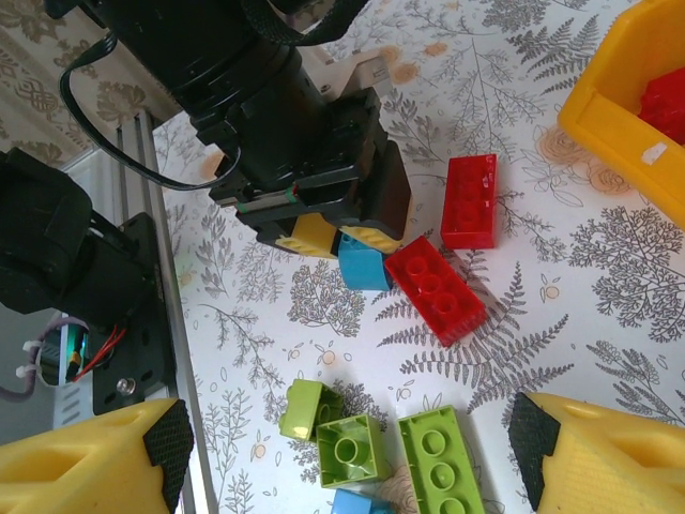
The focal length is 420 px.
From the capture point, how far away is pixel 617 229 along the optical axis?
0.813 ft

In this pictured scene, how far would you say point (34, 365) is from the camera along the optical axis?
0.379 metres

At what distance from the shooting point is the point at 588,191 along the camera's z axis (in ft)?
0.877

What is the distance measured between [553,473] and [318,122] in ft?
0.561

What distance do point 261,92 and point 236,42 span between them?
0.070 feet

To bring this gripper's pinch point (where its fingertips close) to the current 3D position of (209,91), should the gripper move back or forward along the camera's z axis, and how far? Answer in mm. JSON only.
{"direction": "forward", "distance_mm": 78}

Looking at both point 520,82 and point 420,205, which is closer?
point 420,205

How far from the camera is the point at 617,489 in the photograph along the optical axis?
2.34 inches

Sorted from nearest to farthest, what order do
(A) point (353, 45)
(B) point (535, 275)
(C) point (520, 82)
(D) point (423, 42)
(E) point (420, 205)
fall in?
1. (B) point (535, 275)
2. (E) point (420, 205)
3. (C) point (520, 82)
4. (D) point (423, 42)
5. (A) point (353, 45)

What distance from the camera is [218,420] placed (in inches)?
11.23

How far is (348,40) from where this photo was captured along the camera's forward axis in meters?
0.465

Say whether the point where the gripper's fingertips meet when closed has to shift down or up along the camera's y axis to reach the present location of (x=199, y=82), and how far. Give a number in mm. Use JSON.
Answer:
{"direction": "up", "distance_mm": 106}

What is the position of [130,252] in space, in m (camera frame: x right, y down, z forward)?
(-0.201, -0.004, 0.388)

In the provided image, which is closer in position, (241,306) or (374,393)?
(374,393)

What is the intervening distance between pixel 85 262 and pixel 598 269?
351 mm

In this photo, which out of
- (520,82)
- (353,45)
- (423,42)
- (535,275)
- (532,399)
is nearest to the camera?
(532,399)

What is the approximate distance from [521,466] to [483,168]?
0.223 meters

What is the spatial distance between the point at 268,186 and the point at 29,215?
0.556 ft

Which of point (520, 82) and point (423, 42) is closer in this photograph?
point (520, 82)

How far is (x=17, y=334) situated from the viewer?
0.426 meters

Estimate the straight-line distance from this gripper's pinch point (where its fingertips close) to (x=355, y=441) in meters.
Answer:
0.143

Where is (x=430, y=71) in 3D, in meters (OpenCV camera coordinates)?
(0.079, -0.172, 0.385)

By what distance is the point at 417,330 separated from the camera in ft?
0.866

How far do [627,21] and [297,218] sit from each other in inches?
8.40

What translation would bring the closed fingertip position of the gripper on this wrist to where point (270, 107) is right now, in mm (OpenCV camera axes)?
(-34, -100, 88)

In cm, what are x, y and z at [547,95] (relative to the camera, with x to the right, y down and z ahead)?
(15.5, -12.4, 31.8)

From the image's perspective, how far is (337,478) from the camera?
0.220 meters
